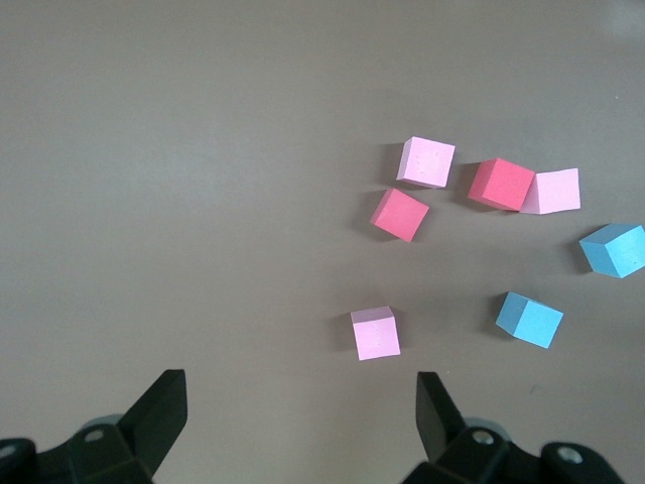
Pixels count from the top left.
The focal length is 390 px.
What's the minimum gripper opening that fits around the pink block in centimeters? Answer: 6.3 centimeters
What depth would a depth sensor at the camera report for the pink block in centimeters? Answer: 58.6 centimeters
